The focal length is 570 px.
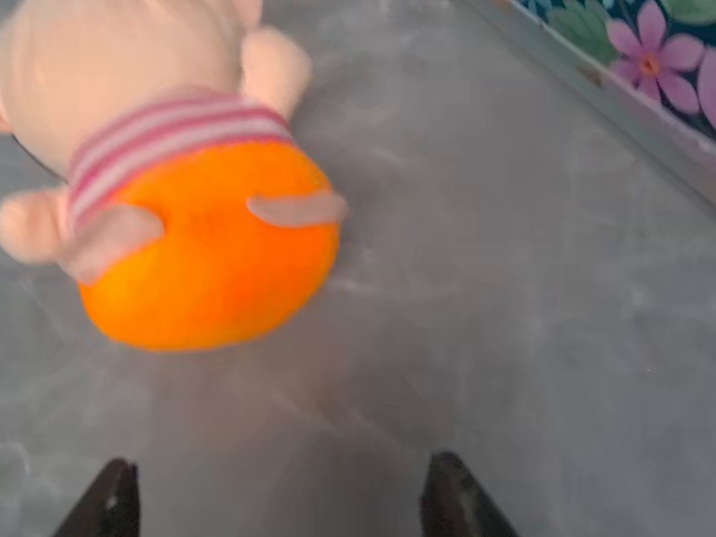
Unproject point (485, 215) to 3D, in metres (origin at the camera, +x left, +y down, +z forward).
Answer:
(-0.048, -0.021, 0.233)

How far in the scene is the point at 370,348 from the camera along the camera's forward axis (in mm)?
204

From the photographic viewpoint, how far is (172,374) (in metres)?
0.200

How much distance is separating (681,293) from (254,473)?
151mm

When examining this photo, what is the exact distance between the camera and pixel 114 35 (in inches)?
6.80

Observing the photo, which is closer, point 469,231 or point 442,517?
point 442,517

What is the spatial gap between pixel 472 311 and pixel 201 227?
0.338 feet

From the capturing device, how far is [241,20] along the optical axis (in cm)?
21.8

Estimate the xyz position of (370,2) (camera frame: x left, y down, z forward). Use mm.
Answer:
(-8, -146, 319)

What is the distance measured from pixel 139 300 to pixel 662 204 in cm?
19.3

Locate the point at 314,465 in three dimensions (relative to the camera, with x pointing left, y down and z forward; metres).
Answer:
(0.015, 0.054, 0.184)

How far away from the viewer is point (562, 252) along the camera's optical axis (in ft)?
0.731

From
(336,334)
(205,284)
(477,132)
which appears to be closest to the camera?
(205,284)

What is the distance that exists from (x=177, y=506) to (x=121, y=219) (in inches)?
3.35

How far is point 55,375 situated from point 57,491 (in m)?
0.039

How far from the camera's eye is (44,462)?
0.183 meters

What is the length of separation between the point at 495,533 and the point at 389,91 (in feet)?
0.725

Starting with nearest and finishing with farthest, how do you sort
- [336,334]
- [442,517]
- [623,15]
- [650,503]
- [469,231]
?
[442,517] < [650,503] < [336,334] < [469,231] < [623,15]

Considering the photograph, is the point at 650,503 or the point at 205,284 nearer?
the point at 205,284

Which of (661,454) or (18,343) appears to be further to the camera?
(18,343)

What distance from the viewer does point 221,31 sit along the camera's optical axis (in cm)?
20.3

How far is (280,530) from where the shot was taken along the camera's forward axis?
175 mm

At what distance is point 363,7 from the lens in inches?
12.47
